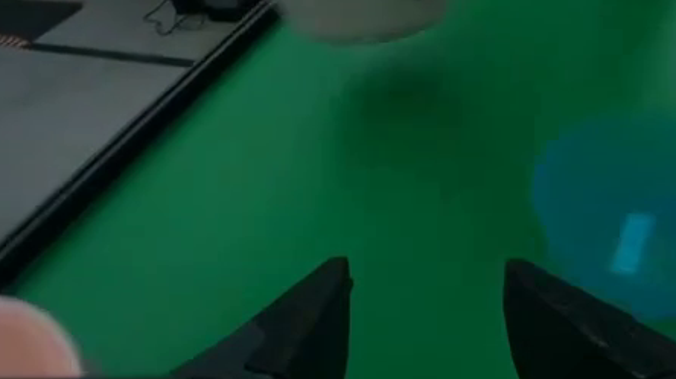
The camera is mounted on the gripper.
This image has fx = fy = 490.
How long is a straight line from the fingertips to the translucent blue bowl seen at (663, 224) in millimetres? Format: JSON
Answer:
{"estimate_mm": 231}
